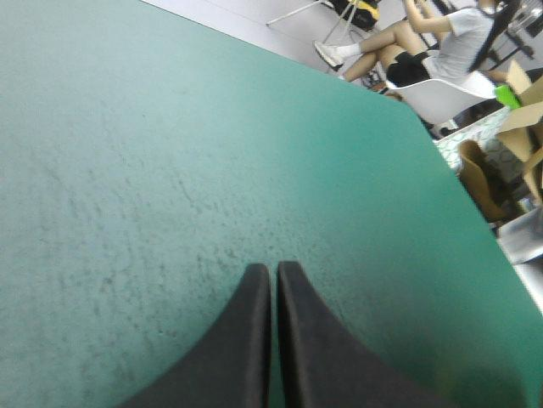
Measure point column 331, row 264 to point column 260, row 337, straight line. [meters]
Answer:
It's about 0.337 meters.
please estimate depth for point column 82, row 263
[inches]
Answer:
I'd estimate 10.0 inches.
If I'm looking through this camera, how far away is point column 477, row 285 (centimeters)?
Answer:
Roughly 59.3 centimeters.
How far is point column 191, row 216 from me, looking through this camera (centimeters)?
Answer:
Somewhere near 33.0 centimeters.
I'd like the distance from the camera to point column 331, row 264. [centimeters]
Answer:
It's 40.9 centimeters away.
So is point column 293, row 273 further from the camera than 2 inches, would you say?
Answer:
yes
